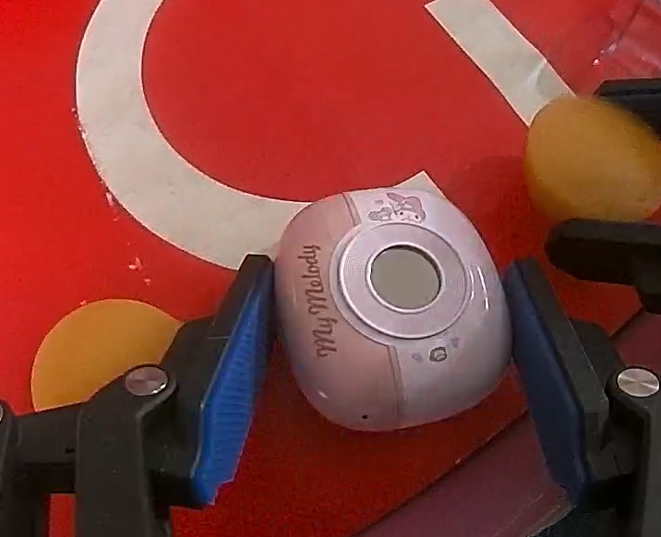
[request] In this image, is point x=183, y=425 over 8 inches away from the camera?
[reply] No.
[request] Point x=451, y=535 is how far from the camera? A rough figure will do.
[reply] 4 inches.
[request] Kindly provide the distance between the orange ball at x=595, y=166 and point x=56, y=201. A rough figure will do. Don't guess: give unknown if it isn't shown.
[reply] 5 inches.
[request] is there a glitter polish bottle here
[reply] No.
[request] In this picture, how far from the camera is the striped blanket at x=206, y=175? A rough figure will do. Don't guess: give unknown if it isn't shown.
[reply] unknown
